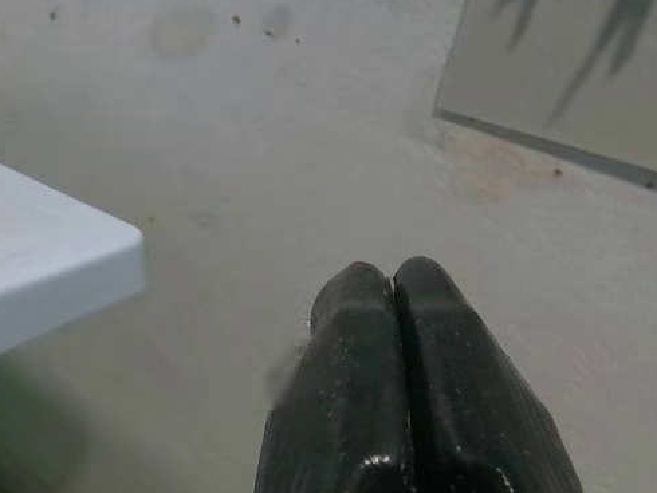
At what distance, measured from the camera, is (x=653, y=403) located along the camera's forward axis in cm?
33.3

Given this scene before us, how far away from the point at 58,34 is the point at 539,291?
51.6 centimetres

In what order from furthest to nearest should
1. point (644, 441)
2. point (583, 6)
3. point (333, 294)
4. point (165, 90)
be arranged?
point (165, 90) → point (644, 441) → point (583, 6) → point (333, 294)

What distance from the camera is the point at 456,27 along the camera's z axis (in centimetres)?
33.7

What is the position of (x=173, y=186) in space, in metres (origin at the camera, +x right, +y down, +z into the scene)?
(-0.147, -0.057, 0.516)

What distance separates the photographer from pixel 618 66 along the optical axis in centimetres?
29.4

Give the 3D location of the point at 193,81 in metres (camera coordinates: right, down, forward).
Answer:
(-0.116, -0.142, 0.467)

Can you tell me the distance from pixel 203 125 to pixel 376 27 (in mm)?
183

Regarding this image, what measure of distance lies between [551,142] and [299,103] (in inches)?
7.40

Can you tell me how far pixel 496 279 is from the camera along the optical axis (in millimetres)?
367

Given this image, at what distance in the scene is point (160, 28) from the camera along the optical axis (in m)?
0.472

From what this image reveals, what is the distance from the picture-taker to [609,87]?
300 millimetres

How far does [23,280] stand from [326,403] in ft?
1.011

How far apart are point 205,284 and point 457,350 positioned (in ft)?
1.582

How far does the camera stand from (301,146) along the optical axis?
42.6 centimetres

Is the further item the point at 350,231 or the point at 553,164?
the point at 350,231

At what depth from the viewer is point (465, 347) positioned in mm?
68

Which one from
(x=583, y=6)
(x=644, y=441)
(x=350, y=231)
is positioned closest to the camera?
(x=583, y=6)

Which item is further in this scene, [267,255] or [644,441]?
[267,255]

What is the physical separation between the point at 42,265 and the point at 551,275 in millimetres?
319

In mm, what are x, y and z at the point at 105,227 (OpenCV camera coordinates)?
(-162, -14, 394)

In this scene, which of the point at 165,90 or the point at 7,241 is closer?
the point at 7,241

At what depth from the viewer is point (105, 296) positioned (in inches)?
14.41
